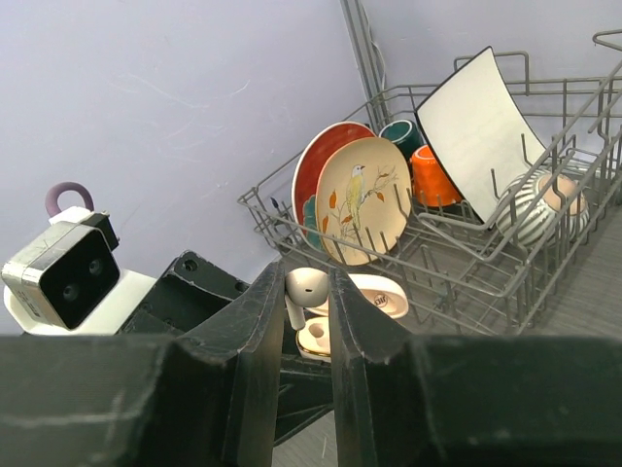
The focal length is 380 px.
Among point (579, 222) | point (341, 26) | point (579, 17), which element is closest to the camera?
point (579, 222)

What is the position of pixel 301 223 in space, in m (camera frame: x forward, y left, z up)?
(0.567, 0.016, 0.014)

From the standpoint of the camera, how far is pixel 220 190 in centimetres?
69.7

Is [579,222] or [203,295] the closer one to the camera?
[203,295]

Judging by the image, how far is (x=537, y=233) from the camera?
45.2 centimetres

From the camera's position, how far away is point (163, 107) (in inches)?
23.72

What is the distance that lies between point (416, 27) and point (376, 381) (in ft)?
2.718

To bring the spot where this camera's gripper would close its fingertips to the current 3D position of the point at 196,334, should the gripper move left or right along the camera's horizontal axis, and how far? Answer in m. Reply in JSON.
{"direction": "left", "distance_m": 0.022}

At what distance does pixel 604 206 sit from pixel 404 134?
34.3 cm

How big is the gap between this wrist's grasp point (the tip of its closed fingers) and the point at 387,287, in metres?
0.046

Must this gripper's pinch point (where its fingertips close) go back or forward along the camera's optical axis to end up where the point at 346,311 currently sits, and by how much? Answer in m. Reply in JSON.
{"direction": "back", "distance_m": 0.051}

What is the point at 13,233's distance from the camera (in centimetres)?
51.8

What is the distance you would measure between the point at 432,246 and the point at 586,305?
0.223 meters

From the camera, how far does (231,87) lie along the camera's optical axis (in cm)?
66.5

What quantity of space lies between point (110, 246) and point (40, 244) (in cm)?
3.8

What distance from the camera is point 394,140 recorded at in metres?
0.727

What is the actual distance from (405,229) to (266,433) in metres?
0.629

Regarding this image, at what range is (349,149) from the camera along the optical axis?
0.544m

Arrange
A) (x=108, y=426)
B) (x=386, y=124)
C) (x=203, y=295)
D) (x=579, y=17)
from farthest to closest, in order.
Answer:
(x=386, y=124) > (x=579, y=17) > (x=203, y=295) > (x=108, y=426)

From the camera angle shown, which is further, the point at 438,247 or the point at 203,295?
the point at 438,247

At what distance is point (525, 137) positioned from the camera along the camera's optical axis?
0.613 metres

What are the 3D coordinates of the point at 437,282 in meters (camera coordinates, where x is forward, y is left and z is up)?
(0.575, -0.190, -0.075)

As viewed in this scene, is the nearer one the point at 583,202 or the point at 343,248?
the point at 583,202

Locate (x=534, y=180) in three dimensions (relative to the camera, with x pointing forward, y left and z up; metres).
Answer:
(0.462, -0.271, 0.064)

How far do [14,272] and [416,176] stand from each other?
579mm

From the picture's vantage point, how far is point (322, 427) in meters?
0.472

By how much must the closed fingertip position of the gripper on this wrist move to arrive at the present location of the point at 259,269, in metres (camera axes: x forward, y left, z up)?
(0.640, 0.106, -0.057)
